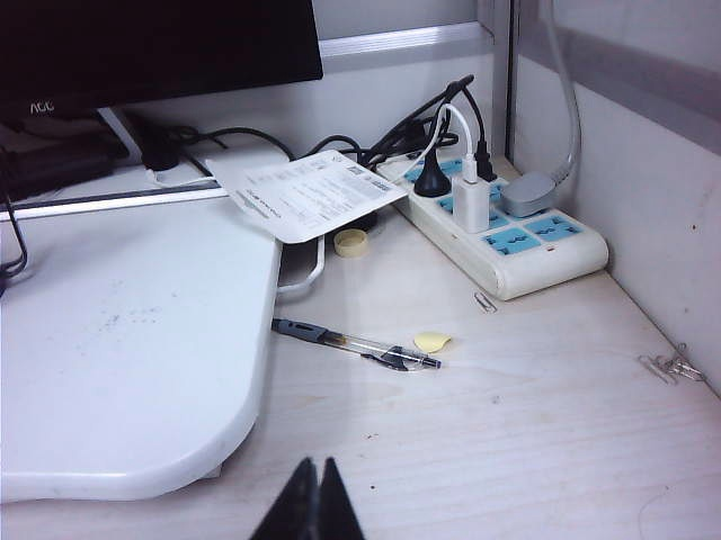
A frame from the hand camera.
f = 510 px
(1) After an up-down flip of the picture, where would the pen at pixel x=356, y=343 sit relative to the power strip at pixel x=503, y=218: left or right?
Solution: left
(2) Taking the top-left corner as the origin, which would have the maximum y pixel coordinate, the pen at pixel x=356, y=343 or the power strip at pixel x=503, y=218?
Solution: the pen
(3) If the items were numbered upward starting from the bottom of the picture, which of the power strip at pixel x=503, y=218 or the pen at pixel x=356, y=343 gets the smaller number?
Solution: the pen
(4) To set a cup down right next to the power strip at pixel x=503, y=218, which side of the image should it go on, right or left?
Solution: right
